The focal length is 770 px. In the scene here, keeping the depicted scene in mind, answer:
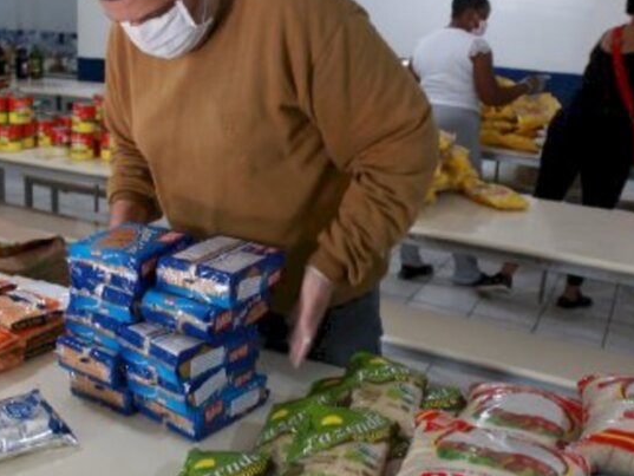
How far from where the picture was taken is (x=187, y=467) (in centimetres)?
109

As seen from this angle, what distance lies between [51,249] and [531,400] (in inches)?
54.3

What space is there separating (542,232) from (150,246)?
1.83 m

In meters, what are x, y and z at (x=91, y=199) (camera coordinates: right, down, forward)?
(-1.77, -0.31, 5.91)

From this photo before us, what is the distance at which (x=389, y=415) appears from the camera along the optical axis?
119 cm

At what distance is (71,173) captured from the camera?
3360mm

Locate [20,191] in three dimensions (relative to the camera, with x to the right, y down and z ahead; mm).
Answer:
(-2466, -386, 6194)

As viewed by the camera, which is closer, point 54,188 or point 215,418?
point 215,418

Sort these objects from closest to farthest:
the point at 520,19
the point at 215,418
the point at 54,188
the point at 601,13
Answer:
the point at 215,418
the point at 54,188
the point at 601,13
the point at 520,19

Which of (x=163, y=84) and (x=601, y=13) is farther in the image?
(x=601, y=13)

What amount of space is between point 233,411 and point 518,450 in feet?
1.74

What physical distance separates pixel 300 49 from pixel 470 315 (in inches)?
119

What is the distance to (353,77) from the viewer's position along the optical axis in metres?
1.38

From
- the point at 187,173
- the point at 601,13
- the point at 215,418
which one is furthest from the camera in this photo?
the point at 601,13

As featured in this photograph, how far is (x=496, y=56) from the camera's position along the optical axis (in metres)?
8.68

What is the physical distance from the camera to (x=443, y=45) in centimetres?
408

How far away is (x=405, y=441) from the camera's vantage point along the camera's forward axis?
116 cm

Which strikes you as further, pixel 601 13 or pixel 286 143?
pixel 601 13

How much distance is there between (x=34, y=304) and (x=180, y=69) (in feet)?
1.84

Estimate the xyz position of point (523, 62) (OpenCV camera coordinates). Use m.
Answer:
(2.16, -1.87, 8.63)

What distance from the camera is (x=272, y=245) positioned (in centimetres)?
156

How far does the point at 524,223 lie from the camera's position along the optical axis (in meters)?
2.90

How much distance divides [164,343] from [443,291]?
3.50 m
